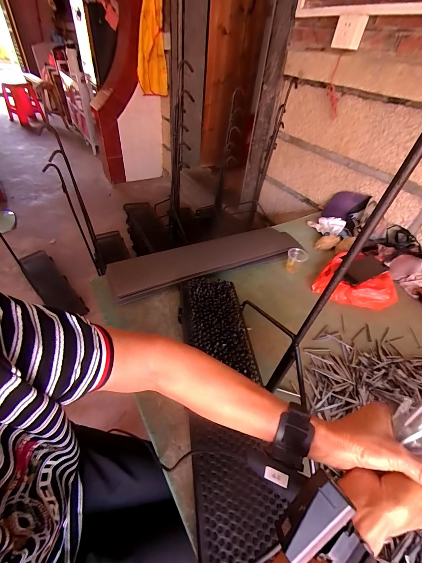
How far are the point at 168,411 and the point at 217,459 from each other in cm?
14.4

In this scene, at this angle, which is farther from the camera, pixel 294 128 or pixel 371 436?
pixel 294 128

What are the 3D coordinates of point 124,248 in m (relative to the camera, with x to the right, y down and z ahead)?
(-0.479, -0.182, 1.420)

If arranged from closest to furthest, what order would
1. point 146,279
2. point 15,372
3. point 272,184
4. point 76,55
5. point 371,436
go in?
point 15,372
point 371,436
point 146,279
point 272,184
point 76,55

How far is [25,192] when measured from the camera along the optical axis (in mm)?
1868

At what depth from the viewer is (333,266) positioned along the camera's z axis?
85.2cm

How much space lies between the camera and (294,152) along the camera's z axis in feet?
4.275

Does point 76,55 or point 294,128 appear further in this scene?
point 76,55

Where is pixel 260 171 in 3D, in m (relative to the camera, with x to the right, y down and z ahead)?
(0.277, -0.612, 1.425)

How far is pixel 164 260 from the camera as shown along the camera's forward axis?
2.590 feet

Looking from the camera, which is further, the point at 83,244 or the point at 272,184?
the point at 83,244

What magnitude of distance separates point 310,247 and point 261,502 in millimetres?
821

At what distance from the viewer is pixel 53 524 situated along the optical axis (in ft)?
0.818

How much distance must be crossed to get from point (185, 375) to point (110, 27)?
6.834 feet

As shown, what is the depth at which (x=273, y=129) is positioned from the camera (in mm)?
1344

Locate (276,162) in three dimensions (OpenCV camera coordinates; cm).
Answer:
(35.6, -65.0, 140.5)

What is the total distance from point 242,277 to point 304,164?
2.669 ft

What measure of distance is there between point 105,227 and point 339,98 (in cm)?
144.1

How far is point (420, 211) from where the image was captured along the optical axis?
3.059ft

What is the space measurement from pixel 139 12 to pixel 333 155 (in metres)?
1.309

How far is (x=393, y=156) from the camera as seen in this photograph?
38.20 inches

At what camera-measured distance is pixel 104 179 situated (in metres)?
2.115

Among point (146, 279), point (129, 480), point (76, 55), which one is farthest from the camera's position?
point (76, 55)
